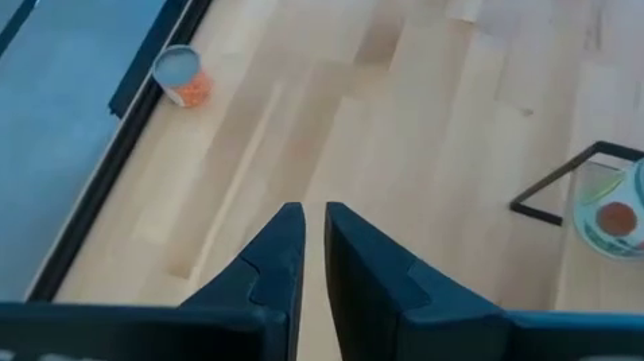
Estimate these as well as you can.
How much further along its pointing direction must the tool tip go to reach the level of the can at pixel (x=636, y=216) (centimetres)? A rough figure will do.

17 cm.

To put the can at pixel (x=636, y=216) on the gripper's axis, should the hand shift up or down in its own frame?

Down.

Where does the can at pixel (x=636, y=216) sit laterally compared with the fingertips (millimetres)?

Right 240 mm.

